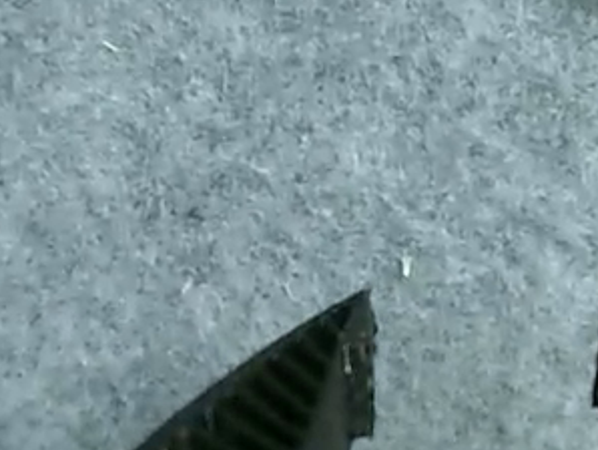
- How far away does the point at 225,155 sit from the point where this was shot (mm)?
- 150 millimeters
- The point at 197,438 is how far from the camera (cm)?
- 10.3 centimeters
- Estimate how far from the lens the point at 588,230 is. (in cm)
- 13.8 centimeters
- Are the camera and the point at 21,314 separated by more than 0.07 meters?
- yes
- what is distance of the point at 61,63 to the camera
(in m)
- 0.155 meters
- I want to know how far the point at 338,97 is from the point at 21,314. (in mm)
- 64 millimeters
